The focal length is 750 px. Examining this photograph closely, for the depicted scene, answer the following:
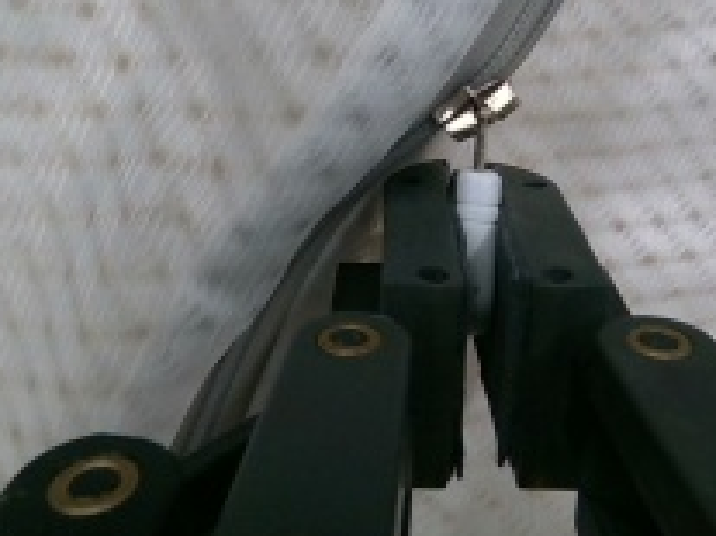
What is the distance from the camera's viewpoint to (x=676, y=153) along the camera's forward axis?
0.459 feet

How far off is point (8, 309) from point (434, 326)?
71 mm

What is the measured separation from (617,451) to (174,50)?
0.085 m

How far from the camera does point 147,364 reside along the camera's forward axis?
4.34 inches

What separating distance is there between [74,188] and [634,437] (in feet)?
0.290

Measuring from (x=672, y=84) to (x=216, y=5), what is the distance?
0.089 metres

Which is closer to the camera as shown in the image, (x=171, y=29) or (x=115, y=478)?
(x=115, y=478)

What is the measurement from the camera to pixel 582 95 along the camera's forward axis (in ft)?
0.462

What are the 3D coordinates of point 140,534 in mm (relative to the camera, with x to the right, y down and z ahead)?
(-16, 19, 57)

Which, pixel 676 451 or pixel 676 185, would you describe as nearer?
pixel 676 451

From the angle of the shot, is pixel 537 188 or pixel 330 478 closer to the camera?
pixel 330 478

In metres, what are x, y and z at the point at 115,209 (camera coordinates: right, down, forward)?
(-0.035, -0.009, 0.113)

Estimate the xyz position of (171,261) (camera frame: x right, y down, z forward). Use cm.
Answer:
(-2.7, -0.1, 11.0)

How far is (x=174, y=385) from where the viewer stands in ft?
0.363

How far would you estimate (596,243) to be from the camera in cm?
13.3

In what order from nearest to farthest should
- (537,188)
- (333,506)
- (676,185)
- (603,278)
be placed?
1. (333,506)
2. (603,278)
3. (537,188)
4. (676,185)

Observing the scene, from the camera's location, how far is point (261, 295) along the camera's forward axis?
0.111 m

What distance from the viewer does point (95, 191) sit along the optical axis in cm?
11.5

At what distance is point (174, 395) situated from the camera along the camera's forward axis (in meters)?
0.111

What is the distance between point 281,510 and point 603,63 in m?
0.117

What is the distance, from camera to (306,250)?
0.355 feet

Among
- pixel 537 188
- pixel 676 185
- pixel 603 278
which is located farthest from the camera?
pixel 676 185
